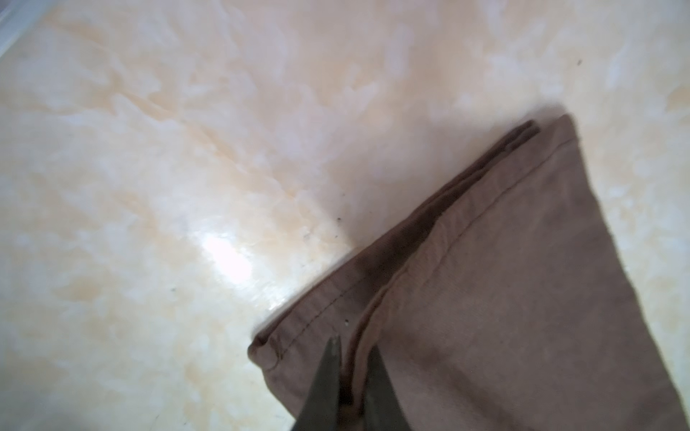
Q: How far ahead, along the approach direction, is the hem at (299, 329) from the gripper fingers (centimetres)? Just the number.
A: 3.5
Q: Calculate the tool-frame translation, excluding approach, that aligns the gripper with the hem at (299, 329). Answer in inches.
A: left by 1.1; down by 1.3
